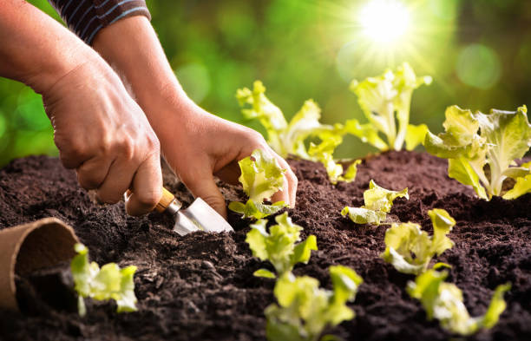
For the lettuce seedling @ <297, 131> and point <3, 38>, how much farther from the camera is the first? Give it in mm. Reply in plain English.
319 millimeters farther.
Depth order question: does point <379, 4> come after the garden trowel @ <192, 215> going away from the camera? Yes or no?
yes
Does the gap between the lens and point <515, 150> exceed 800 millimeters? Yes or no?
no
Need depth of point <200, 167> from the camera. Give it in mm. Reply in plain English.
The camera is 544 millimeters from point <200, 167>.
The lettuce seedling @ <297, 131> from the garden trowel @ <192, 215>, distance? Give it in mm. Reply in plain English.
Best guess: 274 millimeters.
how far point <379, 4> from point <515, 150>
Give it in mm. Reply in plain English.
They're about 544 millimeters apart.
